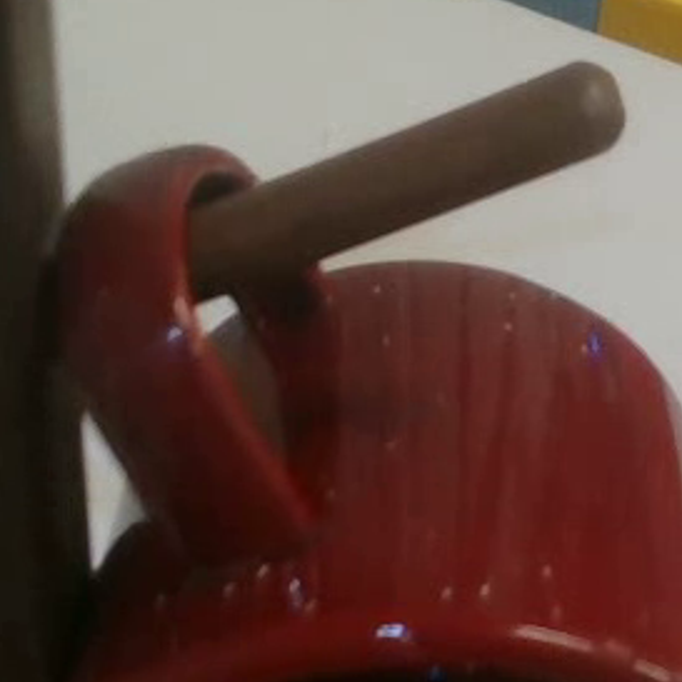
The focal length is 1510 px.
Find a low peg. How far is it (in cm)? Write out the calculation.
Position in the image: (403, 173)
Edge pixels: (191, 261), (620, 97)
Apparent size = √((620 − 191)² + (261 − 97)²) = 459 px
True size ≈ 4.8 cm
Depth = focal length × true size ÷ apparent size = 1510 × 4.8 ÷ 459 = 15.8 cm
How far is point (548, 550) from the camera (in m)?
0.165
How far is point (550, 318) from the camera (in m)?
0.210
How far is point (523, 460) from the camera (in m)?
0.180
